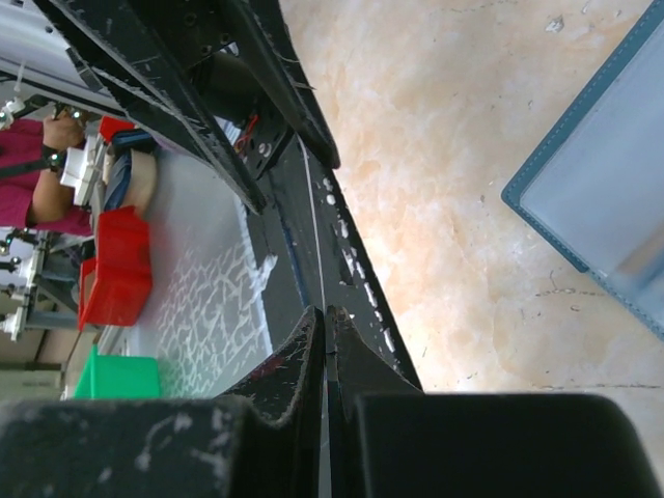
**Find the distance between pixel (242,64) and the camera. Answer in a sentence.**
From the look of it, pixel (242,64) is 0.451 metres from the camera.

**distance camera pixel (190,171)
Answer in a sentence.**
Relative to the camera, pixel (190,171) sits at a depth of 0.626 metres.

**please estimate depth for pixel (593,241)
Tell me briefly.**
The z-distance from the camera to pixel (593,241) is 0.178 metres.

**Can you tell how far pixel (248,103) is from the camera? Tell me briefly.**
Pixel (248,103) appears at a camera distance of 0.458 metres.

